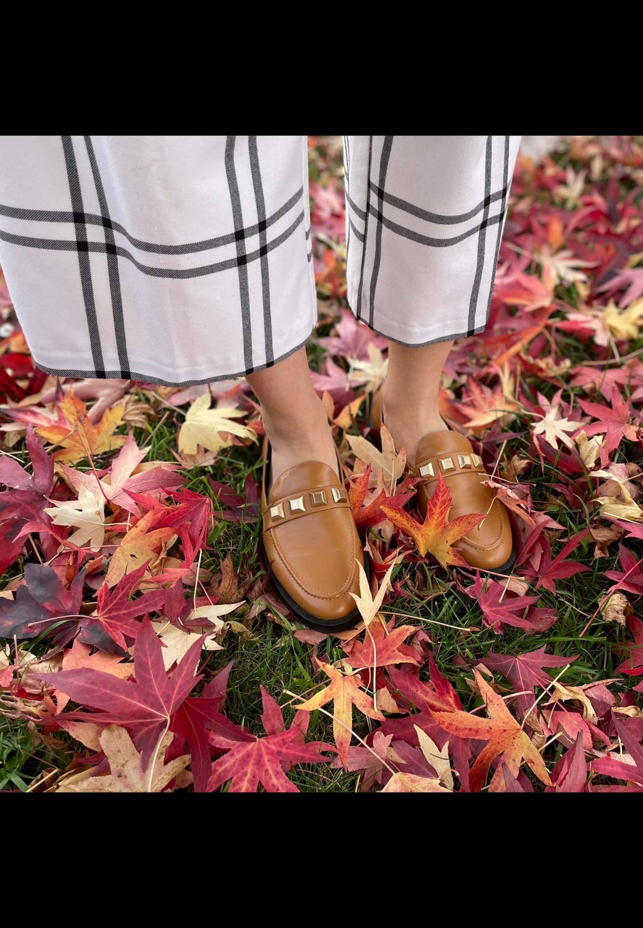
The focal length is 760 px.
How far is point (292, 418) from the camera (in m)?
0.722
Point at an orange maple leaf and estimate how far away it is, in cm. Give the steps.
Pixel: (497, 740)
Edge pixels: (473, 671), (547, 785)
Size in the image = sqrt((547 - 473)^2 + (785 - 671)^2) = 136 px
Real size ≈ 10.9 cm
Distance from the camera = focal length * real size / size in the image = 760 * 10.9 / 136 = 60.9 cm
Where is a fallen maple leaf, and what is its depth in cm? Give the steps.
Pixel: (135, 696)
Edge pixels: (40, 678), (200, 678)
Size in the image = 200 - 40 = 160 px
Real size ≈ 12.1 cm
Distance from the camera = focal length * real size / size in the image = 760 * 12.1 / 160 = 57.5 cm
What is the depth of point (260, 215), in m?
0.573
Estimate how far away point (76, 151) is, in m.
0.548
